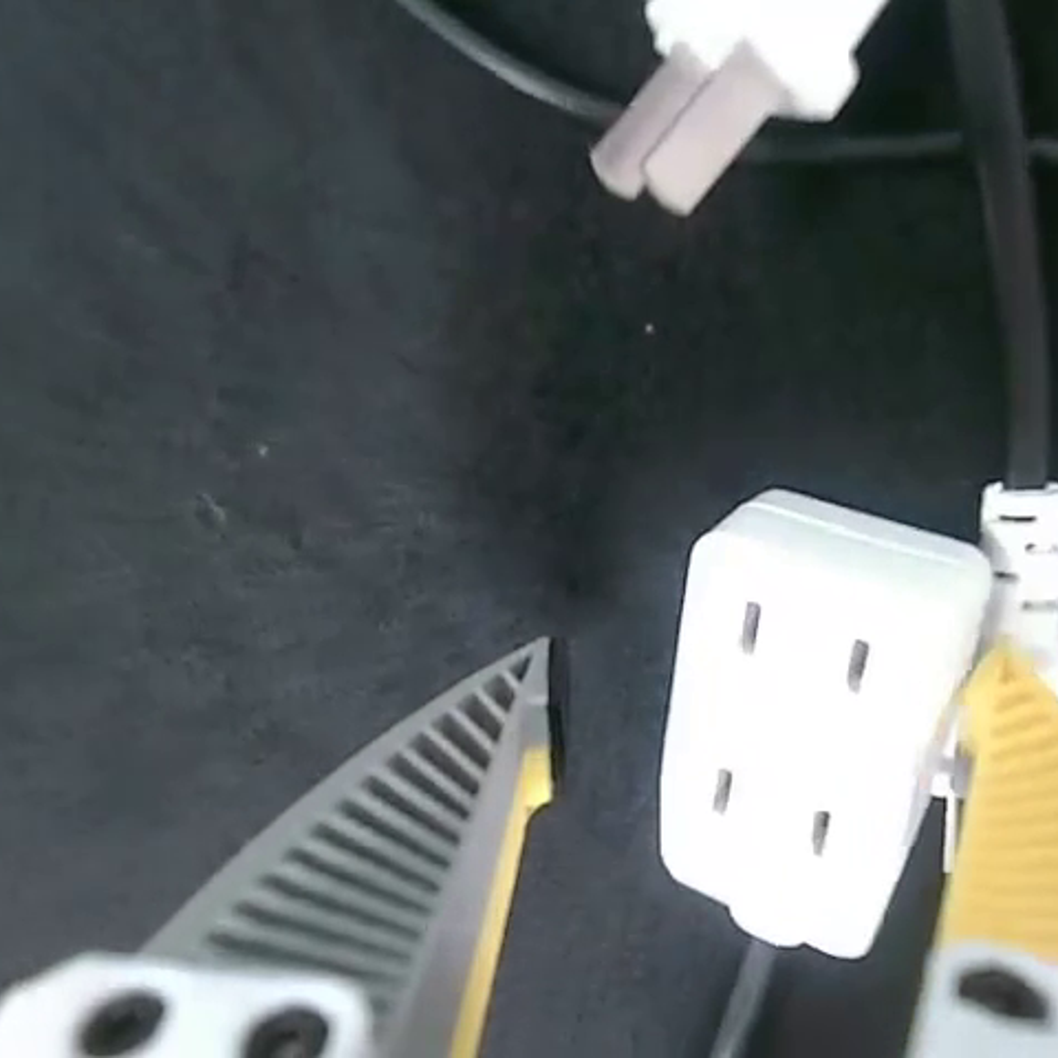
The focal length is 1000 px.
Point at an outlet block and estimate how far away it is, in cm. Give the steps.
Position in the image: (825, 715)
Edge pixels: (738, 927), (859, 512)
Apparent size = √((859 − 738)² + (927 − 512)²) = 432 px
Real size ≈ 5.2 cm
Depth = focal length × real size / apparent size = 1000 × 5.2 / 432 = 12.0 cm
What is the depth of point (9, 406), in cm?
12.4
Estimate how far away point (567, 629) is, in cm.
13.2
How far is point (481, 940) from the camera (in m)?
0.095
